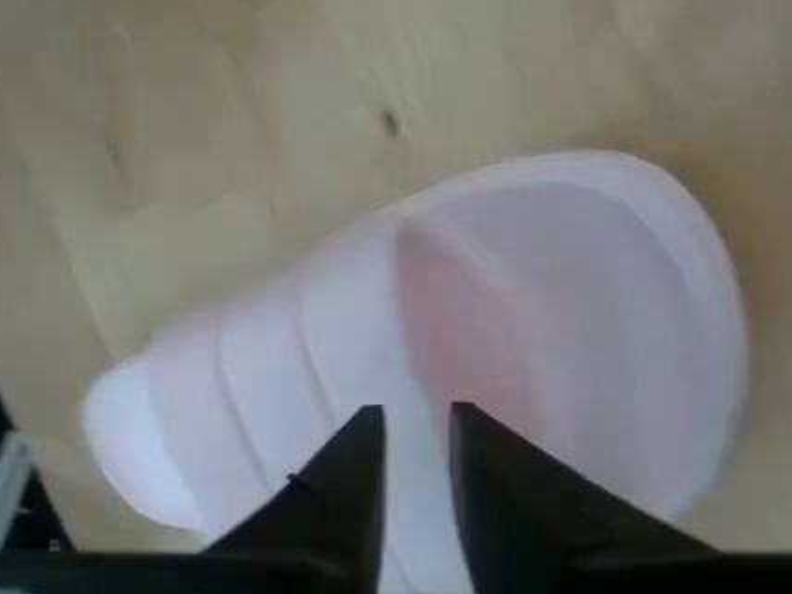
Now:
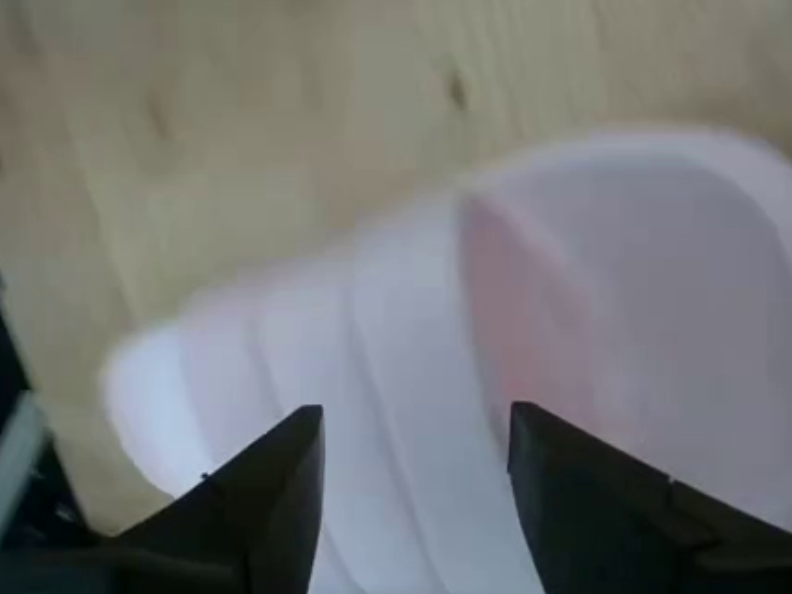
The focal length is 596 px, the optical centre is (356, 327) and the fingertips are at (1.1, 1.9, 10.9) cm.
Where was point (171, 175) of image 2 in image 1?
[132, 210]
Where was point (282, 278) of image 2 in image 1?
[243, 305]
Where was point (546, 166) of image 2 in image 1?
[474, 191]
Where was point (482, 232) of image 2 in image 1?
[418, 252]
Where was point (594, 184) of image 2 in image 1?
[512, 207]
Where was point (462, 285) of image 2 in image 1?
[402, 301]
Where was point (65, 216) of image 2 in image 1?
[33, 255]
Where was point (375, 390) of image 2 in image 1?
[329, 401]
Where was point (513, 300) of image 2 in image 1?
[456, 315]
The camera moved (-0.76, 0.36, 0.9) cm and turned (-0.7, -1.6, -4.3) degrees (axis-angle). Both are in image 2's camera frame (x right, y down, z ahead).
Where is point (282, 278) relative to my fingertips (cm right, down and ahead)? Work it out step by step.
Same point in image 1: (243, 305)
Lens distortion: small
Without the rotation = (243, 305) rotated by (0.7, 1.6, 4.3) degrees = (262, 290)
Shift in x = 262 − 282 = -20 px
Pixels from centre = 262 − 356 = -94 px
Depth = (focal length × move right − pixels from centre × move ahead) ÷ shift = (596 × (-0.76) − (-94) × 0.9) ÷ (-20) = (-452.96 − (-84.6)) ÷ (-20) = -368.36 ÷ (-20) = 18.4 cm
Right of the camera = (x − centre x) × depth ÷ focal length = (282 − 356) × 18.4 ÷ 596 = -2.3 cm
Down from the camera = (y − centre y) × depth ÷ focal length = (278 − 327) × 18.4 ÷ 596 = -1.5 cm
Offset = (right, down, depth) − fingertips = (-2.3, -1.5, 18.4) − (1.1, 1.9, 10.9) = (-3.4, -3.4, 7.5) cm
Would closing now pinch that exact spot? no
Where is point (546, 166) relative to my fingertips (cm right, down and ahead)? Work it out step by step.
Same point in image 1: (474, 191)
Lens distortion: small
Without the rotation = (474, 191) rotated by (0.7, 1.6, 4.3) degrees = (502, 192)
Shift in x = 502 − 546 = -44 px
Pixels from centre = 502 − 356 = 146 px
Depth = (focal length × move right − pixels from centre × move ahead) ÷ shift = (596 × (-0.76) − 146 × 0.9) ÷ (-44) = (-452.96 − 131.4) ÷ (-44) = -584.36 ÷ (-44) = 13.3 cm
Right of the camera = (x − centre x) × depth ÷ focal length = (546 − 356) × 13.3 ÷ 596 = 4.2 cm
Down from the camera = (y − centre y) × depth ÷ focal length = (166 − 327) × 13.3 ÷ 596 = -3.6 cm
Offset = (right, down, depth) − fingertips = (4.2, -3.6, 13.3) − (1.1, 1.9, 10.9) = (3.1, -5.5, 2.4) cm
Would closing now pinch that exact spot? no
